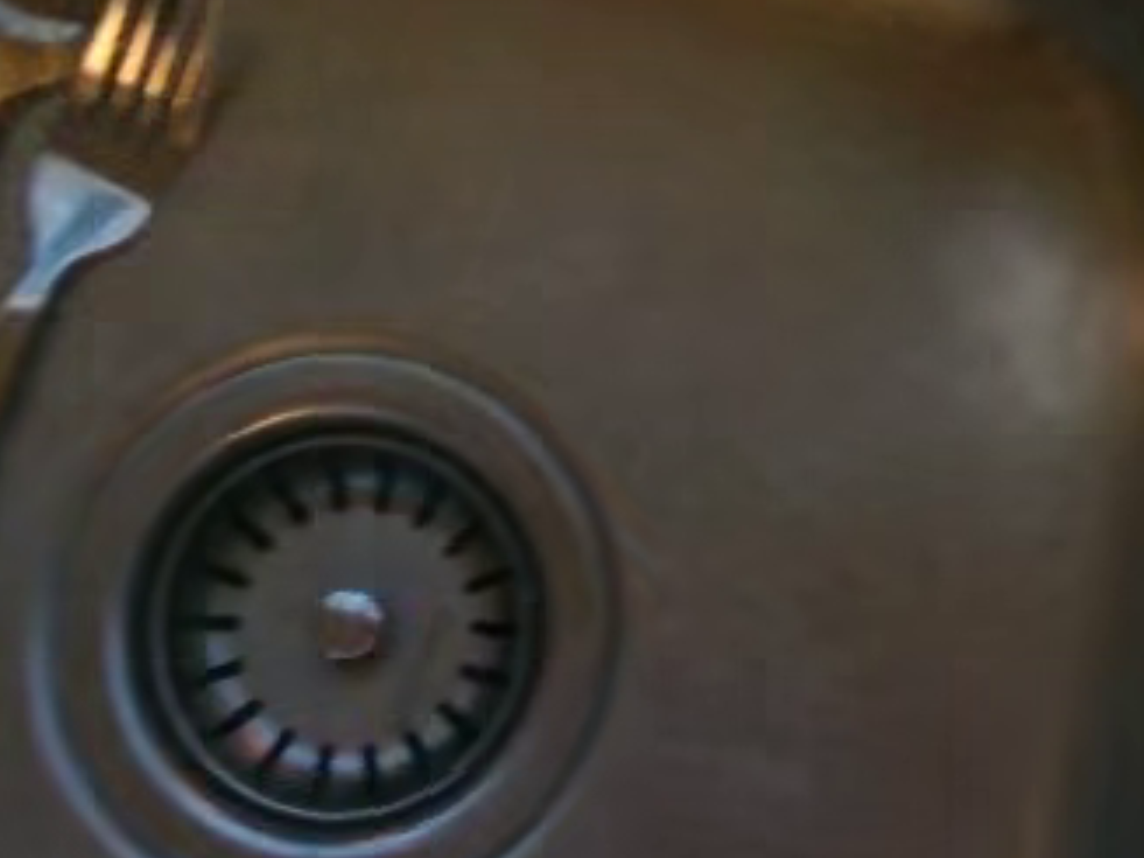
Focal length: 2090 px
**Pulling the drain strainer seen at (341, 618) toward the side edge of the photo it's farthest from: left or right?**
Right

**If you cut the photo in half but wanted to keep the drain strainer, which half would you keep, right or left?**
Left

